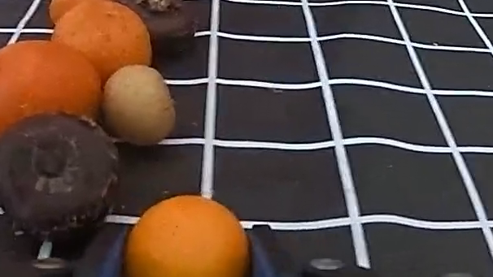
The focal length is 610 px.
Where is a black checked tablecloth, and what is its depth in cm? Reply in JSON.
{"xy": [487, 72], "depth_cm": 25.0}
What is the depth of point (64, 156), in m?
0.164
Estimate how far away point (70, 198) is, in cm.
16.0
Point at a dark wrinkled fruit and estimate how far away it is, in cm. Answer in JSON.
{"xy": [54, 167], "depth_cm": 16.3}
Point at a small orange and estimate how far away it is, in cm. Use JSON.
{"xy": [188, 259], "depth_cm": 12.0}
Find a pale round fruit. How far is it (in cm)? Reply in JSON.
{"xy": [139, 105], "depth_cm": 19.5}
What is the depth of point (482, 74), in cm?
24.9
